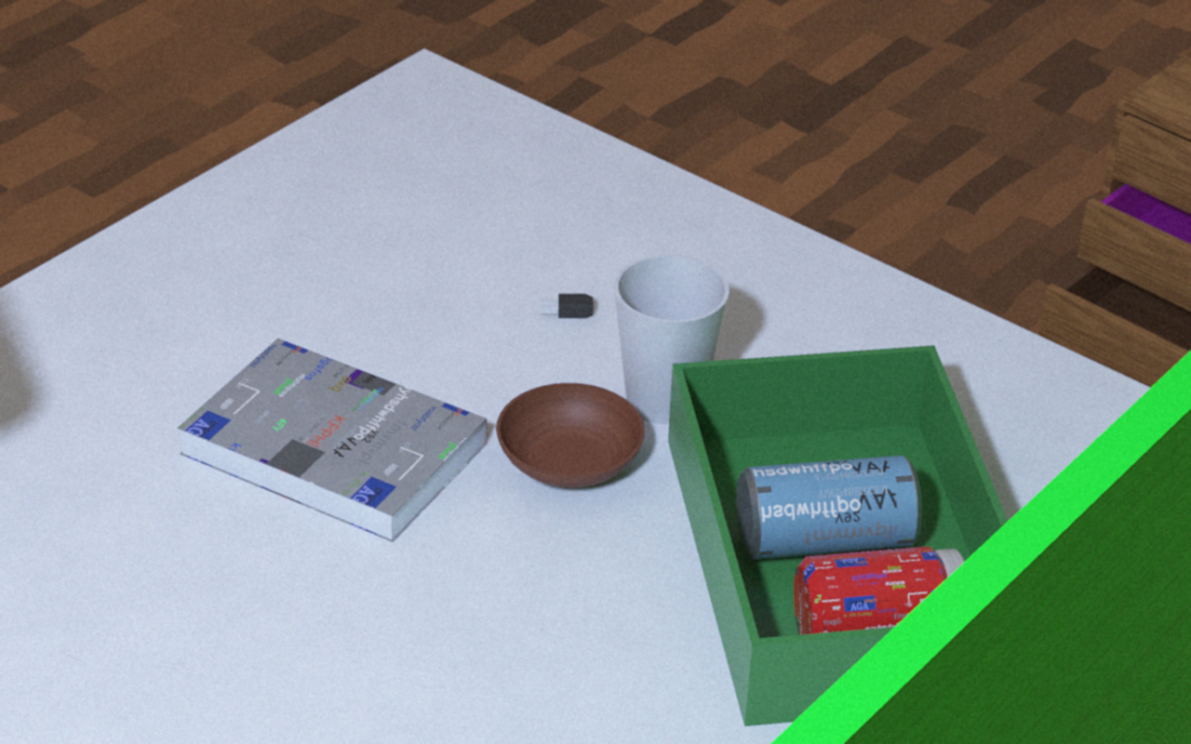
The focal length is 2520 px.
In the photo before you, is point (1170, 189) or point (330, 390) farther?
point (1170, 189)

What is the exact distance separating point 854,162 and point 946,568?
2192 mm

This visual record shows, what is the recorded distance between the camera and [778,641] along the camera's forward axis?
1.639m

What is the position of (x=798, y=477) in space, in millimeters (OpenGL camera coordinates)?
(143, -74, -1779)

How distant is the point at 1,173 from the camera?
376.0 cm

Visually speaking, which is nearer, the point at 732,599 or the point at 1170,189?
the point at 732,599

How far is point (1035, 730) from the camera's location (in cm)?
109.1

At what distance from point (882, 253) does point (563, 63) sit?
0.691 meters

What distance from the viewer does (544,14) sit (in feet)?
13.694

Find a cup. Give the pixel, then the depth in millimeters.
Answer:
[660,339], 1868 millimeters

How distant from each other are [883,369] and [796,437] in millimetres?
85

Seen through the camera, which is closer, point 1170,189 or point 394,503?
point 394,503

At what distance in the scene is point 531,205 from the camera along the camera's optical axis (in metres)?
2.159

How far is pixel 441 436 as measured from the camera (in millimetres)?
1871

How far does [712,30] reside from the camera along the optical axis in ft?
13.610

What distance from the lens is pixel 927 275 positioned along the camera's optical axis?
3618 mm

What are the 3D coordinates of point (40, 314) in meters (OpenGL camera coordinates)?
(-0.444, 0.046, -2.018)

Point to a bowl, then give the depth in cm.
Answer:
(570, 433), 191.2 cm

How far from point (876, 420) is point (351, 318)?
1.411 feet
